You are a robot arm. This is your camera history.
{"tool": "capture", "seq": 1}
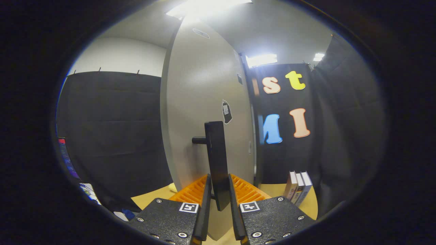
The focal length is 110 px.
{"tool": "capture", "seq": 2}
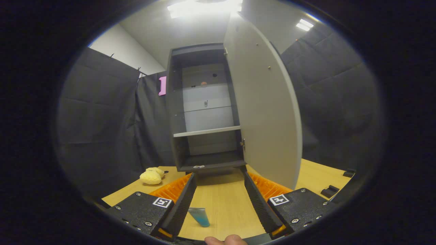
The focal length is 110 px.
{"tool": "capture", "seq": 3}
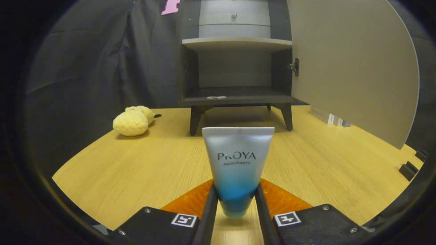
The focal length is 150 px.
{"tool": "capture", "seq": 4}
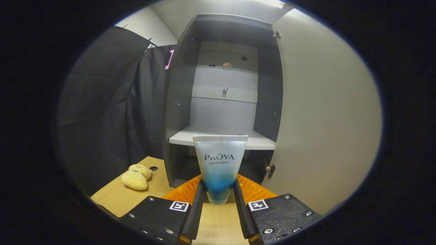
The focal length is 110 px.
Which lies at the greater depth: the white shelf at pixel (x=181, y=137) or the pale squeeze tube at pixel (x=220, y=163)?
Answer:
white shelf
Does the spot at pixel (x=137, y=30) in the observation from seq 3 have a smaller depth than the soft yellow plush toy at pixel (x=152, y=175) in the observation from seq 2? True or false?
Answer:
false
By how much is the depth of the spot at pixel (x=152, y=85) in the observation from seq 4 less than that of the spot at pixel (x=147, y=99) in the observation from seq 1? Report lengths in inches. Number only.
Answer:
11.0
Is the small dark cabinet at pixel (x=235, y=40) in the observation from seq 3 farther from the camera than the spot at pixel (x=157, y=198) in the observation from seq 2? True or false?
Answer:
true
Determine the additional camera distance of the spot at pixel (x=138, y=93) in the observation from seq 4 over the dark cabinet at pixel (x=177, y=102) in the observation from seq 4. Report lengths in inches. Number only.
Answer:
15.9
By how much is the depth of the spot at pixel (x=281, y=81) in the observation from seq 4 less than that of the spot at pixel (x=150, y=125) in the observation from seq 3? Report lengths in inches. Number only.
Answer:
11.1
